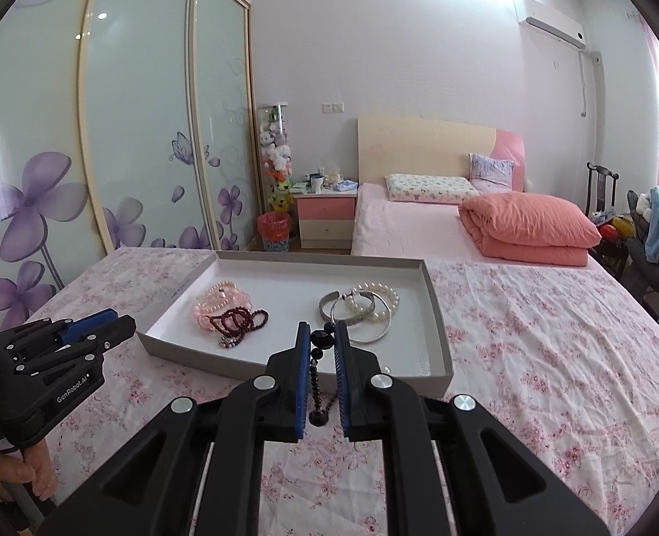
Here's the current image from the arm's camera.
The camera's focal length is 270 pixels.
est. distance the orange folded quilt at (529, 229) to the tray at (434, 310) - 0.989m.
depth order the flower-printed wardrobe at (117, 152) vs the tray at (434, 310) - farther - The flower-printed wardrobe.
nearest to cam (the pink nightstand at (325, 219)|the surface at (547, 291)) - The surface at (547, 291).
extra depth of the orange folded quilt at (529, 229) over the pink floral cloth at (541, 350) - 0.682m.
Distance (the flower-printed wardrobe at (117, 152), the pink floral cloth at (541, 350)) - 1.398m.
